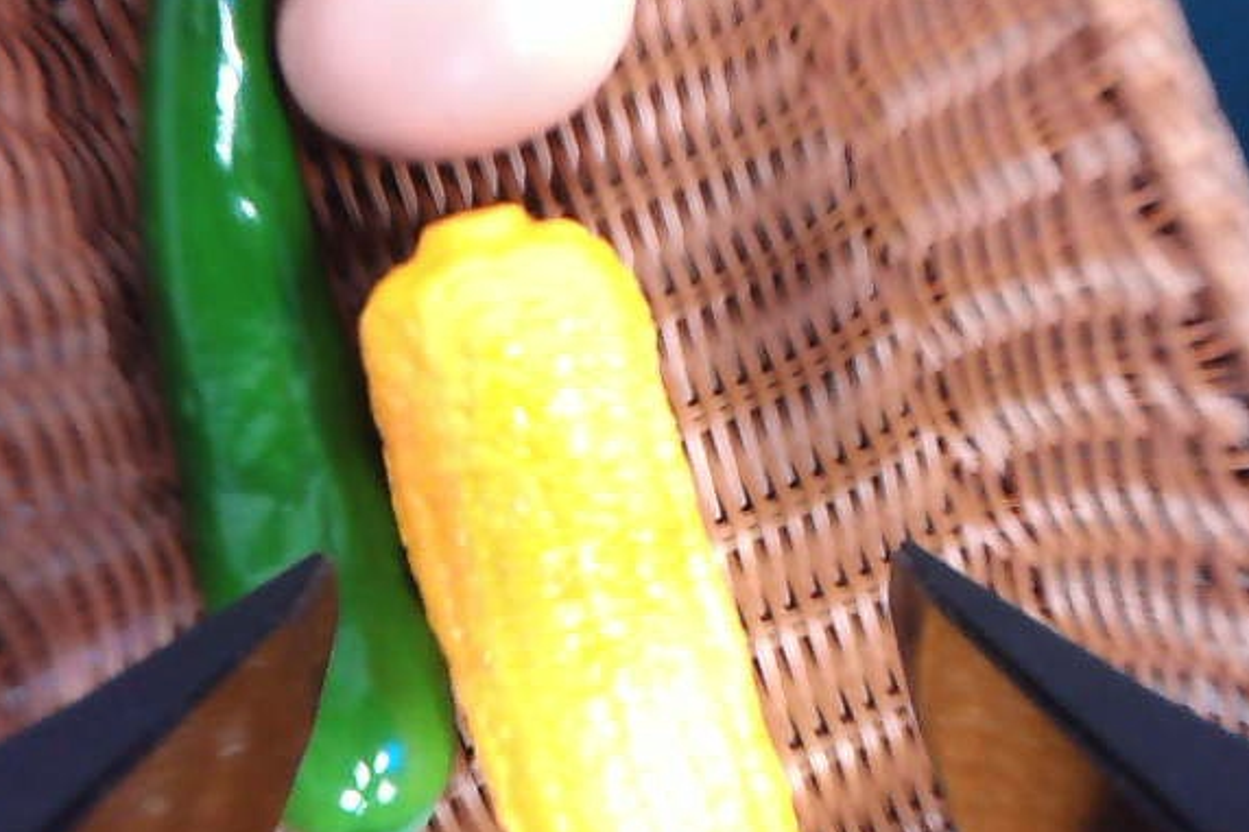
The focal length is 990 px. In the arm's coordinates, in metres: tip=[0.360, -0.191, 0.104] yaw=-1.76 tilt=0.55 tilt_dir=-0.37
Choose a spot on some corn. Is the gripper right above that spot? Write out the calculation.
Corn: pixel (557, 577)
Where the gripper would land: (608, 568)
Offset right in the picture ≈ -0.007 m
Offset up in the picture ≈ -0.001 m
Picture right, in the arm's axes = (cos(yaw), sin(yaw)) = (cos(-1.76), sin(-1.76)) = (-0.188, -0.982)
Picture up, in the arm's axes = (-sin(yaw), cos(yaw)) = (0.982, -0.188)
Move = offset right × picture right + offset up × picture up = -0.007 × (-0.188, -0.982) + (-0.001) × (0.982, -0.188) = (0.000, 0.007) m
Goal = tip + move = (0.360, -0.191) + (0.000, 0.007) = (0.360, -0.184) m
Distance to move = √(0.000² + 0.007²) = 0.007 m
Lined up (within 0.02 m)? 0.007 < 0.02, so yes
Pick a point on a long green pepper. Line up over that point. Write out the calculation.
Long green pepper: pixel (230, 315)
Where the gripper would land: (608, 568)
Offset right in the picture ≈ -0.059 m
Offset up in the picture ≈ 0.040 m
Picture right, in the arm's axes = (cos(yaw), sin(yaw)) = (cos(-1.76), sin(-1.76)) = (-0.188, -0.982)
Picture up, in the arm's axes = (-sin(yaw), cos(yaw)) = (0.982, -0.188)
Move = offset right × picture right + offset up × picture up = -0.059 × (-0.188, -0.982) + 0.040 × (0.982, -0.188) = (0.050, 0.050) m
Goal = tip + move = (0.360, -0.191) + (0.050, 0.050) = (0.410, -0.141) m
Distance to move = √(0.050² + 0.050²) = 0.071 m
Lined up before moving (within 0.02 m)? 0.071 ≥ 0.02, so no
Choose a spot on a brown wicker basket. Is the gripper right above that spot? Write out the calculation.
Brown wicker basket: pixel (950, 357)
Where the gripper would land: (608, 568)
Offset right in the picture ≈ 0.074 m
Offset up in the picture ≈ 0.040 m
Picture right, in the arm's axes = (cos(yaw), sin(yaw)) = (cos(-1.76), sin(-1.76)) = (-0.188, -0.982)
Picture up, in the arm's axes = (-sin(yaw), cos(yaw)) = (0.982, -0.188)
Move = offset right × picture right + offset up × picture up = 0.074 × (-0.188, -0.982) + 0.040 × (0.982, -0.188) = (0.025, -0.080) m
Goal = tip + move = (0.360, -0.191) + (0.025, -0.080) = (0.385, -0.271) m
Distance to move = √(0.025² + (-0.080)²) = 0.084 m
Lined up (within 0.02 m)? 0.084 ≥ 0.02, so no
